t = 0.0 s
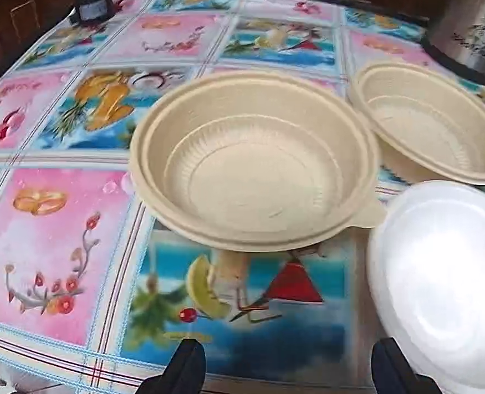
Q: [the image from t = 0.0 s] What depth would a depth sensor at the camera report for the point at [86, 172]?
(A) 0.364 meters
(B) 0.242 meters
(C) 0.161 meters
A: (B) 0.242 meters
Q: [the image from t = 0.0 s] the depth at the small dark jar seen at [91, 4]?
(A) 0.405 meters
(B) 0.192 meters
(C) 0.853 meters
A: (A) 0.405 meters
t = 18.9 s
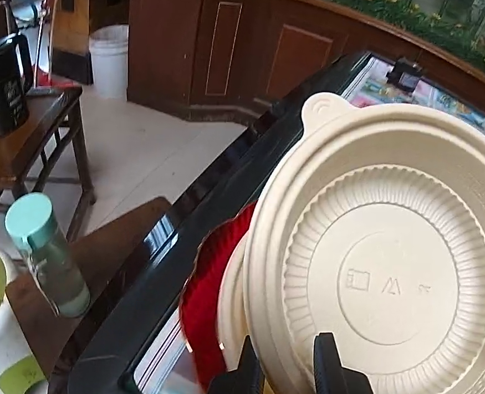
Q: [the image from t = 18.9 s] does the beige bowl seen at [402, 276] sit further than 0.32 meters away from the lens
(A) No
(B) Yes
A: (A) No
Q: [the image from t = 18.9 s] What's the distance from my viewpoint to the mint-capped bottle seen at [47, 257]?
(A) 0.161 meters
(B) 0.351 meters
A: (B) 0.351 meters
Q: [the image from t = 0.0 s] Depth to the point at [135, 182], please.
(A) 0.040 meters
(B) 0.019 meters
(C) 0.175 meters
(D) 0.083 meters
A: (C) 0.175 meters
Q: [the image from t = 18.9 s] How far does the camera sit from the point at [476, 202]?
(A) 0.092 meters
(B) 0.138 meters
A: (B) 0.138 meters
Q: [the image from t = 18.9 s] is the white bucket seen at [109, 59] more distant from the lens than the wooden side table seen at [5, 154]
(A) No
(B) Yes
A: (B) Yes
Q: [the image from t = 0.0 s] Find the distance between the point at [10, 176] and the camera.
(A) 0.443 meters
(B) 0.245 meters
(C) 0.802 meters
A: (B) 0.245 meters
